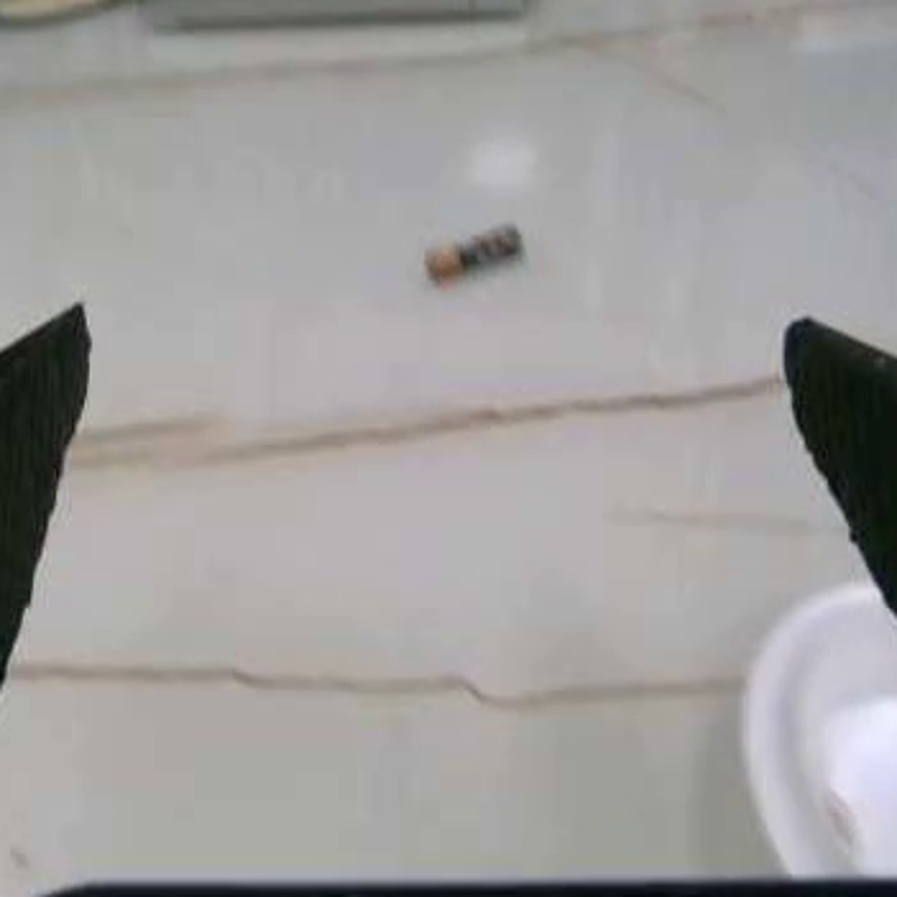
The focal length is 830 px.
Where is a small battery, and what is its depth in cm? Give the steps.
Position in the image: (491, 246)
Edge pixels: (427, 269), (519, 239)
Apparent span = √((519 − 427)² + (269 − 239)²) = 97 px
True span ≈ 4.3 cm
Depth = focal length × true span ÷ apparent span = 830 × 4.3 ÷ 97 = 36.8 cm
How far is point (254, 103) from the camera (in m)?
0.536
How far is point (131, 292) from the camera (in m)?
0.401
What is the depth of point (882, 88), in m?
0.426
